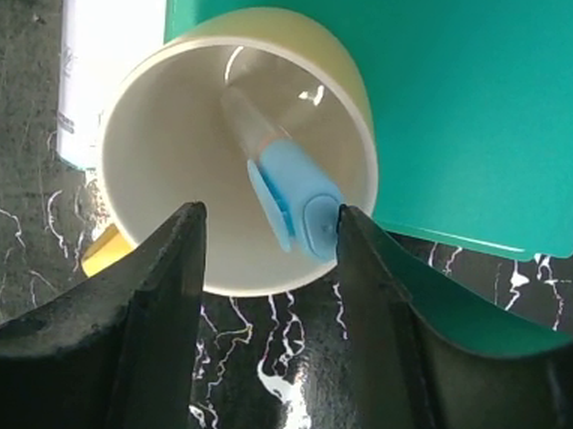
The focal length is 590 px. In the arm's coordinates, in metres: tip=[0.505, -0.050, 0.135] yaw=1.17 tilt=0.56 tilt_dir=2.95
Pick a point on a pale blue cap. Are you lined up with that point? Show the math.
Pale blue cap: pixel (296, 201)
Where the gripper would land: (269, 210)
Error right in the image: about 0.007 m
Error up in the image: about 0.004 m
Image right, in the arm's axes = (cos(yaw), sin(yaw)) = (cos(1.17), sin(1.17)) = (0.390, 0.921)
Image up, in the arm's axes = (-sin(yaw), cos(yaw)) = (-0.921, 0.390)
Move = error right * image right + error up * image up = 0.007 * (0.390, 0.921) + 0.004 * (-0.921, 0.390) = (-0.001, 0.008) m
Target = tip + move = (0.505, -0.050) + (-0.001, 0.008) = (0.504, -0.042) m
Length of the move = sqrt((-0.001)^2 + 0.008^2) = 0.008 m
Lined up (within 0.02 m)? 0.008 < 0.02, so yes
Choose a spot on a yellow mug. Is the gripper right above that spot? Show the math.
Yellow mug: pixel (164, 164)
Where the gripper would land: (269, 210)
Error right in the image: about -0.043 m
Error up in the image: about -0.008 m (as if seen from straight overhead; perspective puts the point's pixel above the landing spot)
Image right, in the arm's axes = (cos(yaw), sin(yaw)) = (cos(1.17), sin(1.17)) = (0.390, 0.921)
Image up, in the arm's axes = (-sin(yaw), cos(yaw)) = (-0.921, 0.390)
Move = error right * image right + error up * image up = -0.043 * (0.390, 0.921) + (-0.008) * (-0.921, 0.390) = (-0.009, -0.043) m
Target = tip + move = (0.505, -0.050) + (-0.009, -0.043) = (0.496, -0.093) m
Length of the move = sqrt((-0.009)^2 + (-0.043)^2) = 0.044 m
Lined up (within 0.02 m)? 0.044 >= 0.02, so no
